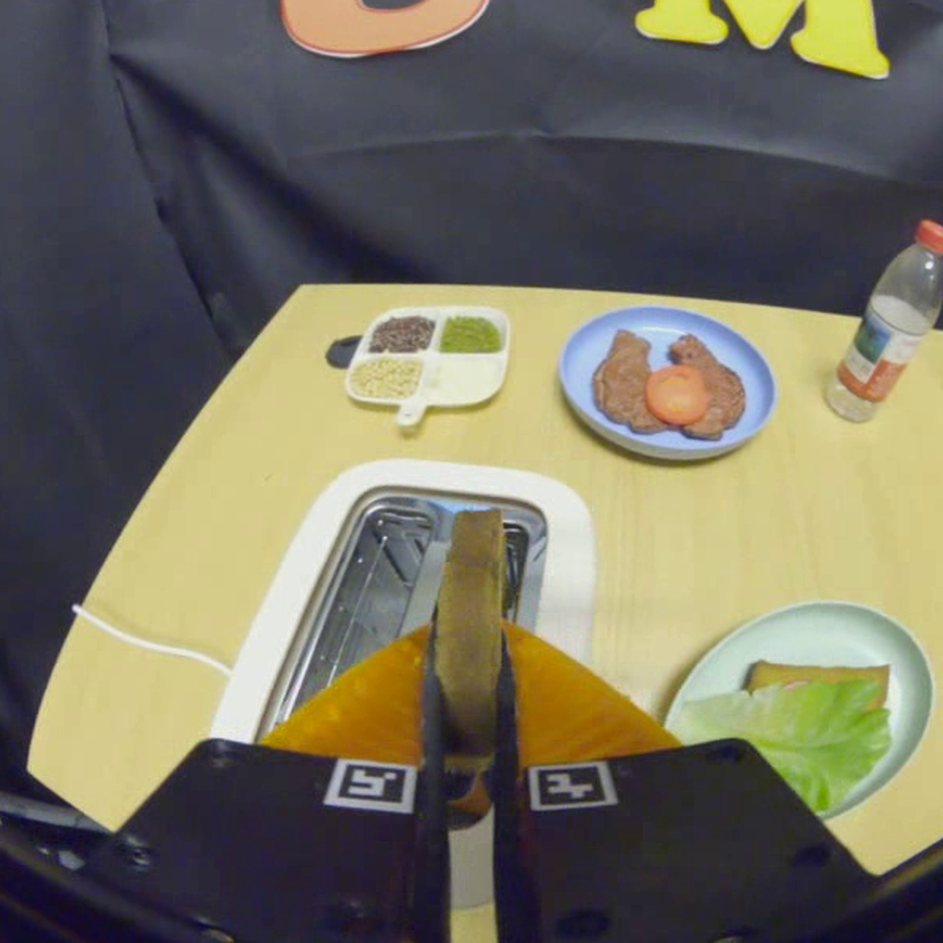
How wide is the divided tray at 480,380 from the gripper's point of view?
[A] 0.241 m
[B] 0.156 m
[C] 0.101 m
B
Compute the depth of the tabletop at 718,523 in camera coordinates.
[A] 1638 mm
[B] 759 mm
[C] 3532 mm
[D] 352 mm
D
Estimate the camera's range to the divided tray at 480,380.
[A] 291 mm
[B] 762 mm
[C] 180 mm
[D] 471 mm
D
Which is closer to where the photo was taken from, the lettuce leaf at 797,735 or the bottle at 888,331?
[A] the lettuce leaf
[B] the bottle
A
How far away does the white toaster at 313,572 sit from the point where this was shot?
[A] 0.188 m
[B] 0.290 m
A
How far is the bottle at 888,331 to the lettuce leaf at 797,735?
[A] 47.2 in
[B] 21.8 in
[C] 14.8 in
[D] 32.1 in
C
